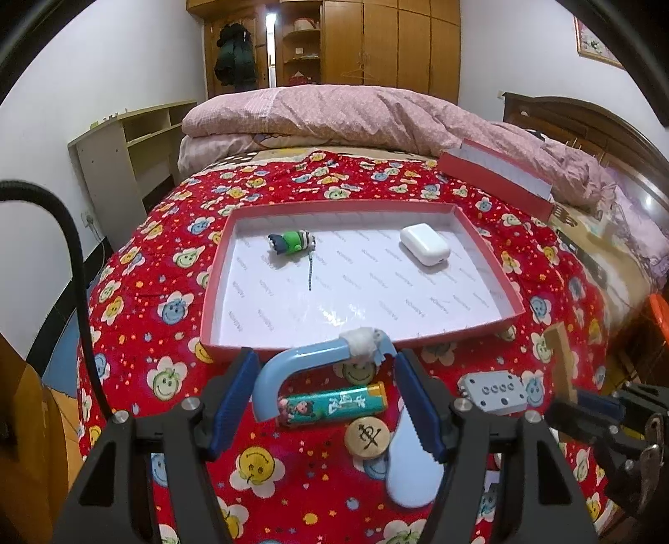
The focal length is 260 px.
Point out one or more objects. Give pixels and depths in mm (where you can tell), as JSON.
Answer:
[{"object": "green printed lighter", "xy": [333, 404], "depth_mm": 160}, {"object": "light-blue curved tube", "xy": [289, 367], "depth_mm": 106}, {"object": "white earbud case", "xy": [424, 244], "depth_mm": 261}, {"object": "pink quilt", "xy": [356, 115], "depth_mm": 706}, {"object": "grey perforated plate", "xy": [495, 392], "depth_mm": 156}, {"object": "chain", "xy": [293, 242]}]

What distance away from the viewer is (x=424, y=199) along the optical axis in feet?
1.273

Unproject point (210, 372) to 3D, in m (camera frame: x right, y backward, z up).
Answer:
(-0.098, -0.176, -0.079)

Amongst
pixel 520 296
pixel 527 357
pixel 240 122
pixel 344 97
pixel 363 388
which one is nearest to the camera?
pixel 363 388

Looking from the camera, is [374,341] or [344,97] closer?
[374,341]

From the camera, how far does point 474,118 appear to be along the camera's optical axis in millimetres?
705

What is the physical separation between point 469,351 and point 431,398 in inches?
6.04

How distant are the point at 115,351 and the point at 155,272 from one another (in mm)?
105

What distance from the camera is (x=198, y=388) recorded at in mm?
166

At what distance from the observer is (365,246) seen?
11.14 inches

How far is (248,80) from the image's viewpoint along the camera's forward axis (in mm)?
2260

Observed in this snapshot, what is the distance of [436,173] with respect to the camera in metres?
0.540

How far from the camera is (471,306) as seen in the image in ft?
0.764

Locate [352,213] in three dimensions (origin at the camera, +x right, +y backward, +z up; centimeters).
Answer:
(2.1, -30.0, 6.9)

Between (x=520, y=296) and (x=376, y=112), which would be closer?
(x=520, y=296)

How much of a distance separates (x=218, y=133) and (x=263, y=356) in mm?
804

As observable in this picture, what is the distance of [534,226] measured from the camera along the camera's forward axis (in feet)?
1.159

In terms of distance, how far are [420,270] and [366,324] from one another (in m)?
0.092
